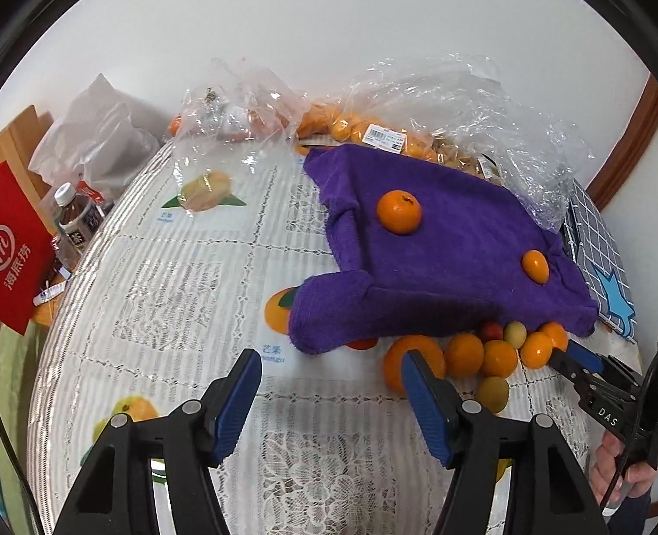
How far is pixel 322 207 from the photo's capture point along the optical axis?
26.3 cm

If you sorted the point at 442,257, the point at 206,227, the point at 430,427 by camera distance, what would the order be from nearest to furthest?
the point at 430,427 → the point at 206,227 → the point at 442,257

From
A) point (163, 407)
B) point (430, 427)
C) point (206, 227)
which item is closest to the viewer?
point (430, 427)

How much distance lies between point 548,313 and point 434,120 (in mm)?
334

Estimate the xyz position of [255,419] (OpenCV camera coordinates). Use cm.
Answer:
(-4.4, 8.9, 13.5)

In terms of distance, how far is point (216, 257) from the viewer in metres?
0.20

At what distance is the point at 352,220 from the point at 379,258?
0.05 meters

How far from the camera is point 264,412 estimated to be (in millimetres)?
139

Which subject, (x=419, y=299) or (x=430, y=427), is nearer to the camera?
(x=430, y=427)

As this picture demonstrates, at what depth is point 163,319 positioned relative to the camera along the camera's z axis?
162 millimetres

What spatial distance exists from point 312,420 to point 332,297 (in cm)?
7.6

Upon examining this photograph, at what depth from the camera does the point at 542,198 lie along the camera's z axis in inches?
12.23

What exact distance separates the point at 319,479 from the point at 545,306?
236 mm

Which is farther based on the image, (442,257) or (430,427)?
(442,257)

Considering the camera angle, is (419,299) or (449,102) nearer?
(419,299)

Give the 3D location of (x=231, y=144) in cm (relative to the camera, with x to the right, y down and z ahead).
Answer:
(-10.9, -13.9, 26.4)

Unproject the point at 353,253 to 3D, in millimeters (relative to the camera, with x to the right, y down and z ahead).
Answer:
(17, -10, 182)

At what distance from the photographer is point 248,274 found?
7.80 inches

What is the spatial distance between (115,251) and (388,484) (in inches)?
11.15

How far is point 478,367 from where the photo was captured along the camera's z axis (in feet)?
0.52

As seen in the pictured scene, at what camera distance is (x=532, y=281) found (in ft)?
0.82

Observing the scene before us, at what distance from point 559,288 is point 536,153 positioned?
0.22 metres

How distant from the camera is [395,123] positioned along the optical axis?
359 millimetres
